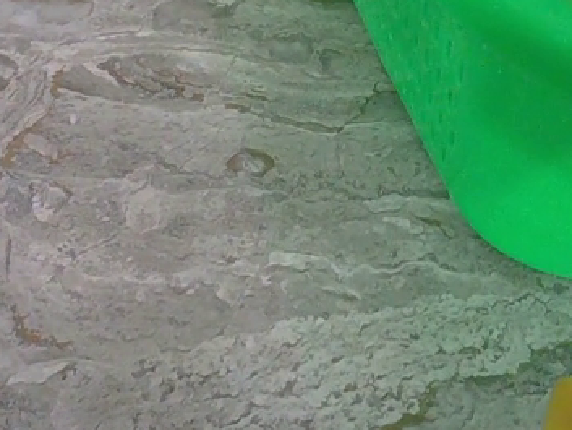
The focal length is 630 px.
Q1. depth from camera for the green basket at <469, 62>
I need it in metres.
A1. 0.131m

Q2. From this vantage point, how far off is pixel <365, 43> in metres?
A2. 0.234m

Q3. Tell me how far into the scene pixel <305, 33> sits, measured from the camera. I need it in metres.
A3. 0.235m

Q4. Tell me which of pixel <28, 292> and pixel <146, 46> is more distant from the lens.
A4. pixel <146, 46>

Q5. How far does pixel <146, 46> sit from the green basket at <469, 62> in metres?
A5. 0.132m

